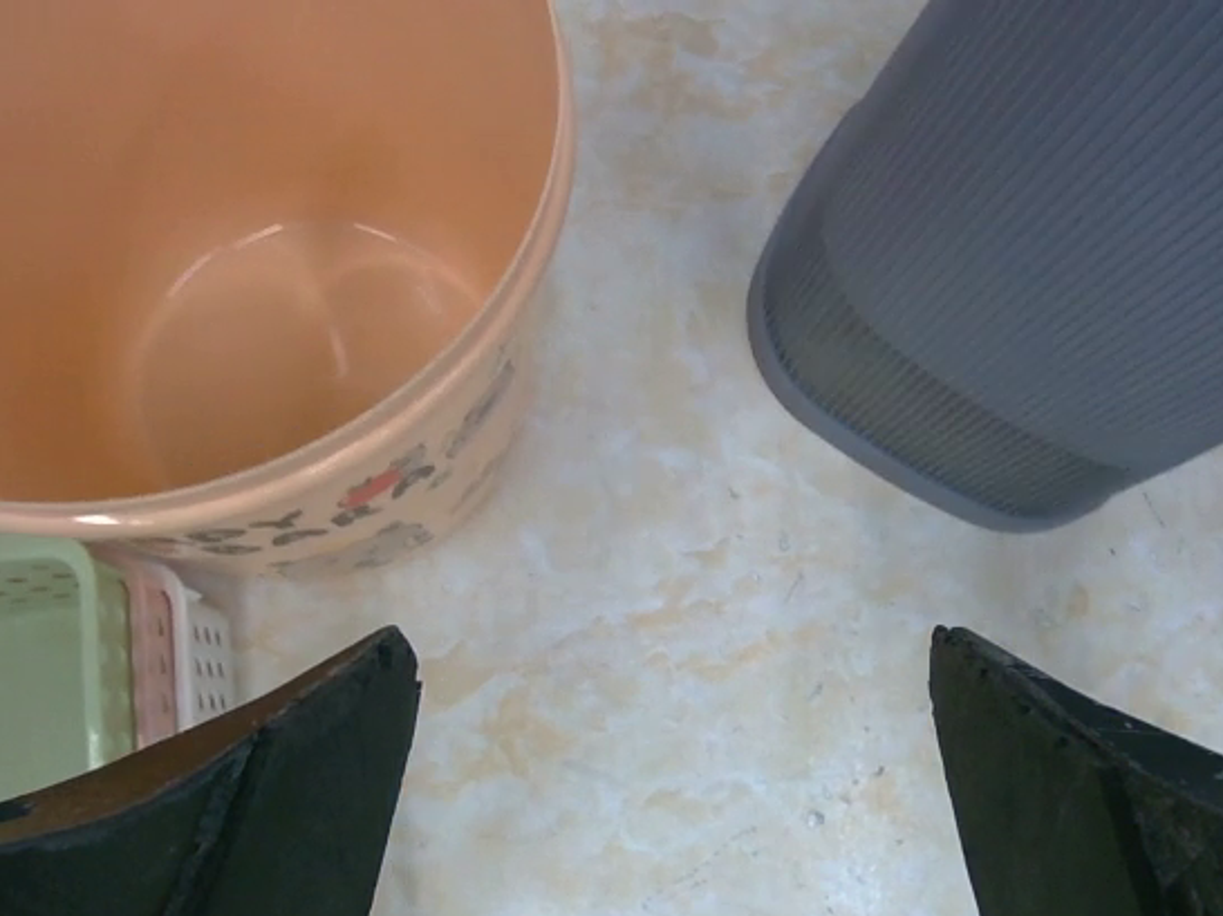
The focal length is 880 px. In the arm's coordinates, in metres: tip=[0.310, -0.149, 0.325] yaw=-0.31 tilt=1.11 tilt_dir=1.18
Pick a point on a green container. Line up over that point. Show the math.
Green container: at (34, 614)
Going straight down, the gripper lands at: (594, 714)
Offset right in the image ~ -0.234 m
Offset up in the image ~ 0.036 m
Image right, in the arm's axes = (cos(yaw), sin(yaw)) = (cos(-0.31), sin(-0.31)) = (0.952, -0.305)
Image up, in the arm's axes = (-sin(yaw), cos(yaw)) = (0.305, 0.952)
Move = offset right * image right + offset up * image up = -0.234 * (0.952, -0.305) + 0.036 * (0.305, 0.952) = (-0.212, 0.106) m
Target = tip + move = (0.310, -0.149) + (-0.212, 0.106) = (0.098, -0.043) m
Length of the move = sqrt((-0.212)**2 + 0.106**2) = 0.237 m
Already lined up (within 0.02 m)? 0.237 >= 0.02, so no
